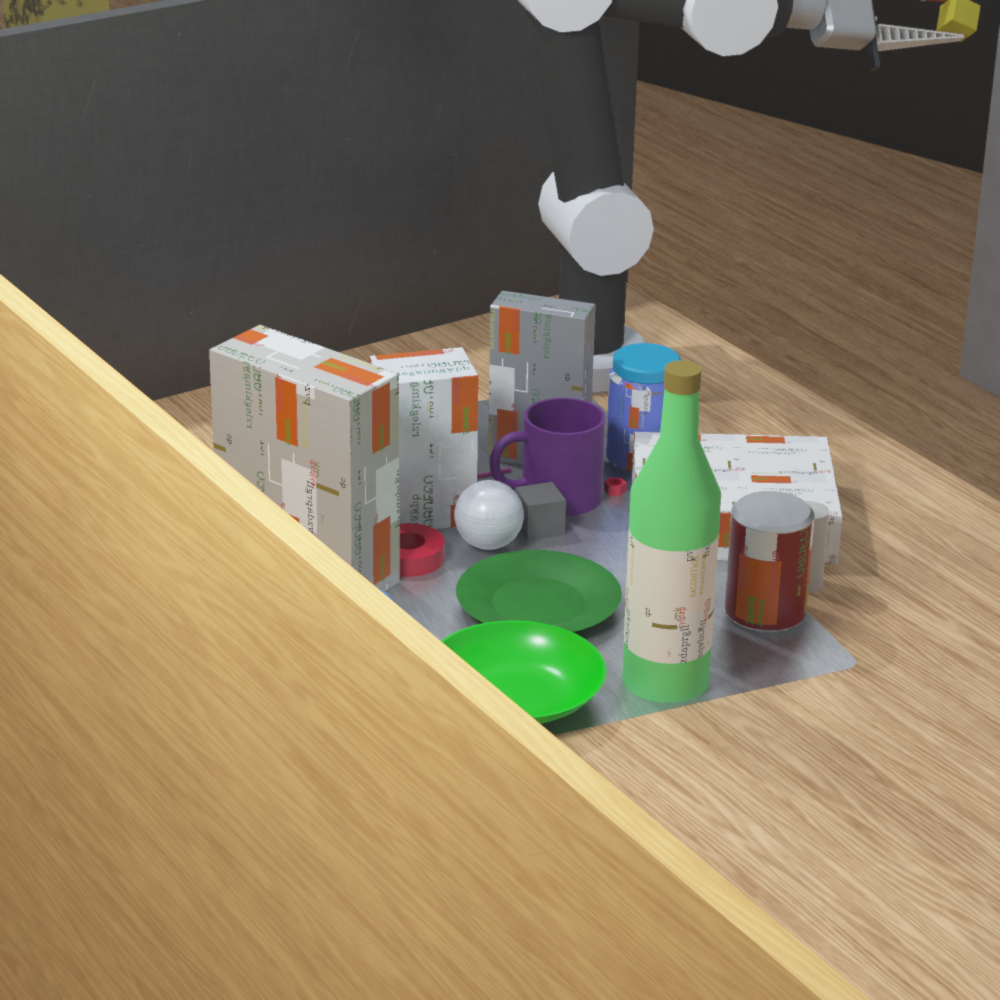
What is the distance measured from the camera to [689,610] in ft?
7.12

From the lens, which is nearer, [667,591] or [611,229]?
[667,591]

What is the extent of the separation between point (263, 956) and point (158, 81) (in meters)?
1.03

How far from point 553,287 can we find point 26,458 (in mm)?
1067

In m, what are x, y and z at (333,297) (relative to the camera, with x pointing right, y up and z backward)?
(-0.180, 0.219, -2.780)

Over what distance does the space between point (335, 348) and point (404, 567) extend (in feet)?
1.60

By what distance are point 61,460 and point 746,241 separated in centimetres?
359.0

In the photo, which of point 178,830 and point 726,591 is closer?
point 178,830

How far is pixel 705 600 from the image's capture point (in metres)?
2.18

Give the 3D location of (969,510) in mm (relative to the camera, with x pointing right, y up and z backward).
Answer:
(461, -10, -2524)

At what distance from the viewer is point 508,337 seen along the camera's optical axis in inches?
99.49

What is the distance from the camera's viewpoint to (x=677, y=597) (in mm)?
2162

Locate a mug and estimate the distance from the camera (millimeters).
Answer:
(560,451), 2465 millimeters

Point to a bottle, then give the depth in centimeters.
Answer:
(672,554), 214.2 centimeters

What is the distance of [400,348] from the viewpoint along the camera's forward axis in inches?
111.26

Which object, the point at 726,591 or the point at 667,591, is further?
the point at 726,591

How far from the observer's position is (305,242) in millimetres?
2729

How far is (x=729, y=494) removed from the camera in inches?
95.84

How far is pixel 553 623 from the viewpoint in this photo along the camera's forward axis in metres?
2.32
